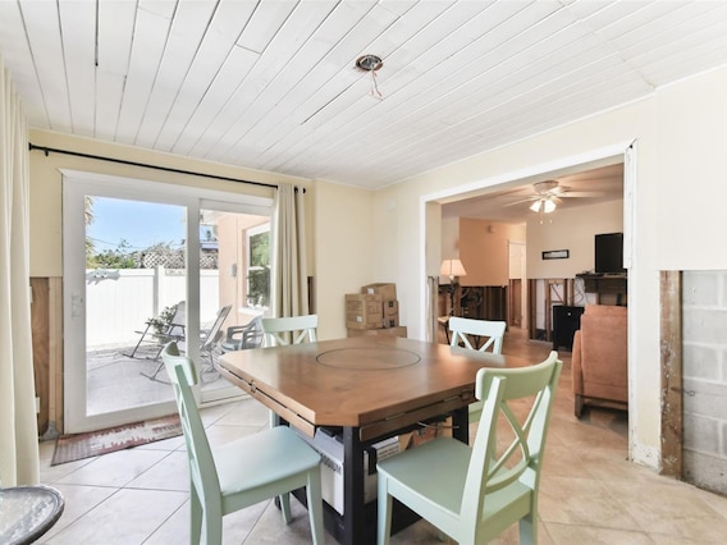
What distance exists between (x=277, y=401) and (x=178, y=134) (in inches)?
97.4

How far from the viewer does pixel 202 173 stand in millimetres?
3486

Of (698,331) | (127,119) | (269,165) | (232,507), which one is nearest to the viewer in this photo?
(232,507)

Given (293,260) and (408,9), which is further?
(293,260)

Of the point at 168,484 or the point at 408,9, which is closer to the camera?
the point at 408,9

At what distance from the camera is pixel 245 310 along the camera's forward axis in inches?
153

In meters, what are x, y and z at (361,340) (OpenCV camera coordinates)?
(-0.01, 0.49, 2.57)

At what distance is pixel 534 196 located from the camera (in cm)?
523

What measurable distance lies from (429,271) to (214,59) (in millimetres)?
2743

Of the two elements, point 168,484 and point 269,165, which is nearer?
point 168,484

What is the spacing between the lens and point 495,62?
1884mm

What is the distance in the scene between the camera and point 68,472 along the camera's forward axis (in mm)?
2348

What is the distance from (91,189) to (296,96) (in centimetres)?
205

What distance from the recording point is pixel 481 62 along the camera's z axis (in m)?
1.88

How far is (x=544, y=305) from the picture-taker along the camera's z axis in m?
6.69

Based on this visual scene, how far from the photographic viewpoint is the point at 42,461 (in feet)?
8.14

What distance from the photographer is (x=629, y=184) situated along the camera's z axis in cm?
239

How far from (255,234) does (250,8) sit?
2.66 m

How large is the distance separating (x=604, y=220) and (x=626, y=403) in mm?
3924

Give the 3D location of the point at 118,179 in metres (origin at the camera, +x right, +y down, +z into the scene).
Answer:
(-2.11, -0.80, 3.09)

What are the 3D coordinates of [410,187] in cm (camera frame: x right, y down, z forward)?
(54, -97, 408)

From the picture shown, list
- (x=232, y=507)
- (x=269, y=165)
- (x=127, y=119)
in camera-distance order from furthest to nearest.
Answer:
1. (x=269, y=165)
2. (x=127, y=119)
3. (x=232, y=507)

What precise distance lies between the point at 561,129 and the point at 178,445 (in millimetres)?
3779
